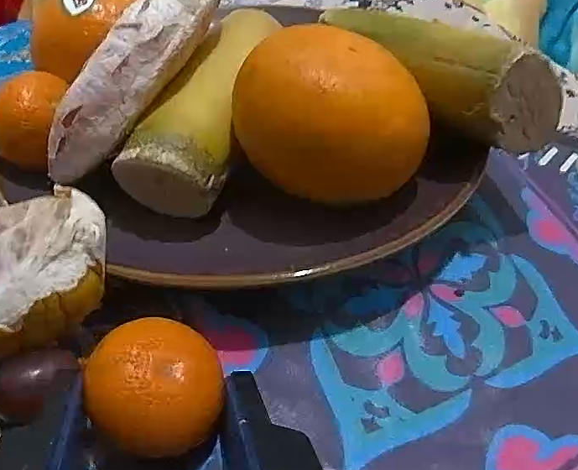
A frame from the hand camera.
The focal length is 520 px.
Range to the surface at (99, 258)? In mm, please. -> ~123 millimeters.
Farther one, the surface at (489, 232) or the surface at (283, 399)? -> The surface at (489, 232).
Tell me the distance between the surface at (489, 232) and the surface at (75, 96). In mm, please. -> ~144 millimeters.
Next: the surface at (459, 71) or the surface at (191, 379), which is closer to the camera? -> The surface at (191, 379).
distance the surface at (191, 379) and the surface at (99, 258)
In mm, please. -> ~40 millimeters.
